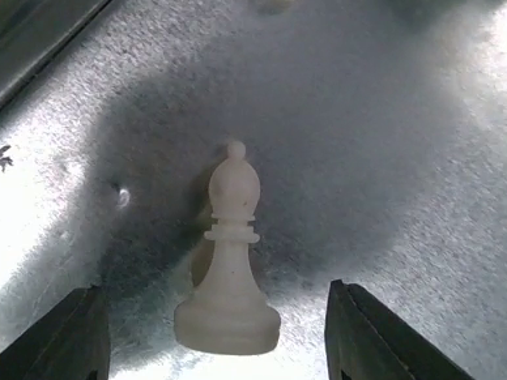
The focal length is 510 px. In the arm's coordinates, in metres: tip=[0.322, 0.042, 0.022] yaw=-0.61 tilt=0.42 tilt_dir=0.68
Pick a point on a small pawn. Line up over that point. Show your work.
Small pawn: pixel (226, 317)
Where the gripper would land: (218, 316)
Gap right in the picture ≈ 0.001 m
Gap up in the picture ≈ 0.001 m
Picture right, in the arm's axes = (cos(yaw), sin(yaw)) = (cos(-0.61), sin(-0.61)) = (0.820, -0.573)
Picture up, in the arm's axes = (-sin(yaw), cos(yaw)) = (0.573, 0.820)
Move = gap right · picture right + gap up · picture up = 0.001 · (0.820, -0.573) + 0.001 · (0.573, 0.820) = (0.001, 0.000) m
New position = tip + move = (0.322, 0.042) + (0.001, 0.000) = (0.323, 0.042) m
Length of the move = √(0.001² + 0.000²) = 0.001 m
Lined up before moving (within 0.02 m)? 0.001 < 0.02, so yes
